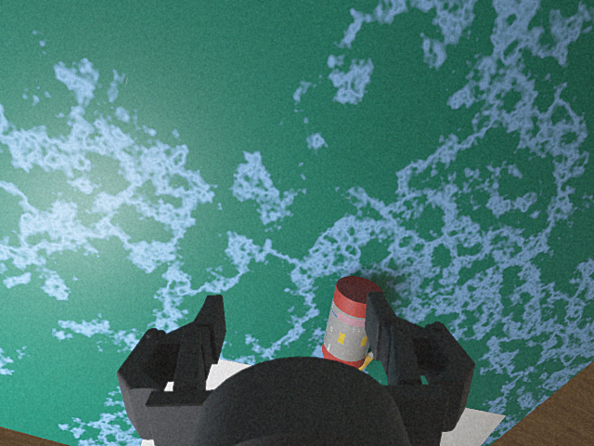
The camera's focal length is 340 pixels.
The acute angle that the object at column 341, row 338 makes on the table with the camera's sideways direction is 82 deg.
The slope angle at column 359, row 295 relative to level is 90 deg.
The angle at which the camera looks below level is 65 deg.
